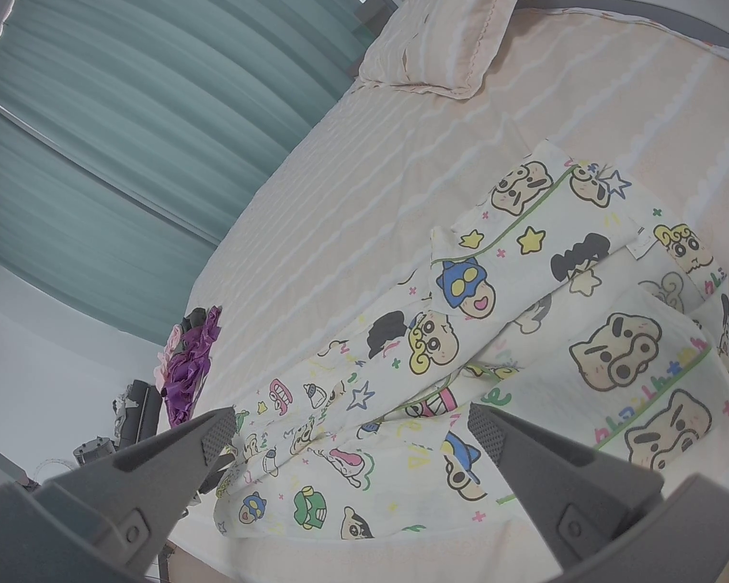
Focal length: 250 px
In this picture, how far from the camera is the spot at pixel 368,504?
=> 16.3 centimeters.
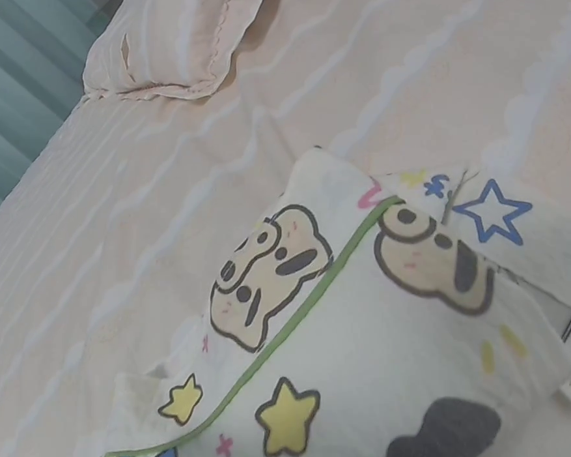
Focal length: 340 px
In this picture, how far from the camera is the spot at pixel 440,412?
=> 6.7 centimeters.
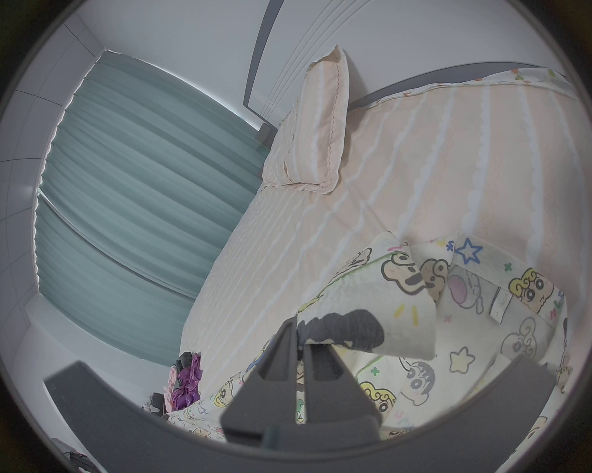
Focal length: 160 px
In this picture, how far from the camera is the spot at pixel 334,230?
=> 27.7 centimeters.
